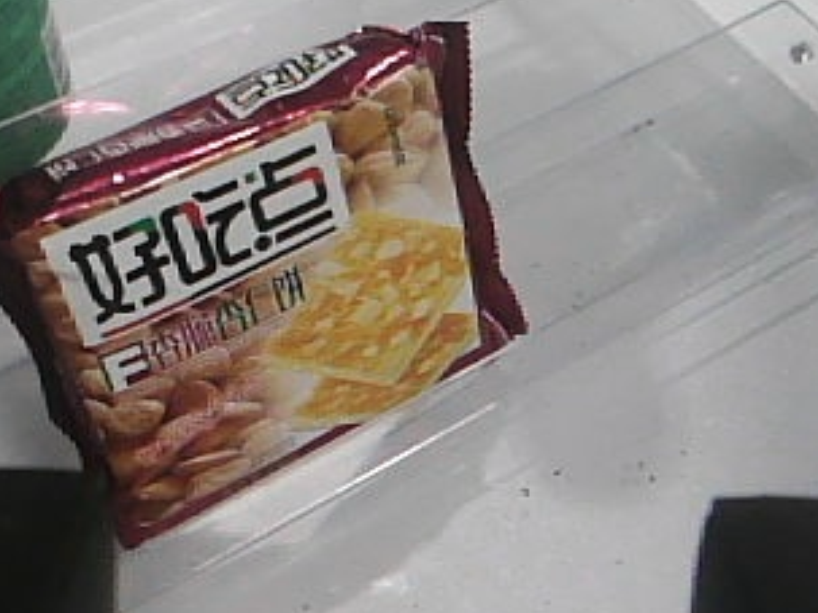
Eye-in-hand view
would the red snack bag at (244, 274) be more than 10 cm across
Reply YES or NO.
YES
